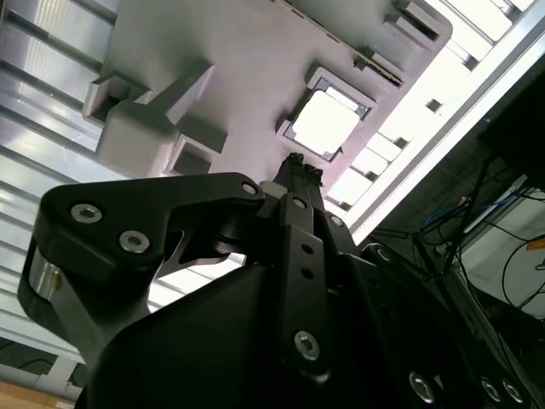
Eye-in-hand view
Depth estimate for the surface at [506, 390], please. Round it. Answer: ~8 centimeters.
How far away from the viewer does the surface at [462, 36] sit? Round it. Answer: ~25 centimeters.
Where along the depth axis is the surface at [323, 29], counting from the camera? Round it. Answer: ~23 centimeters.
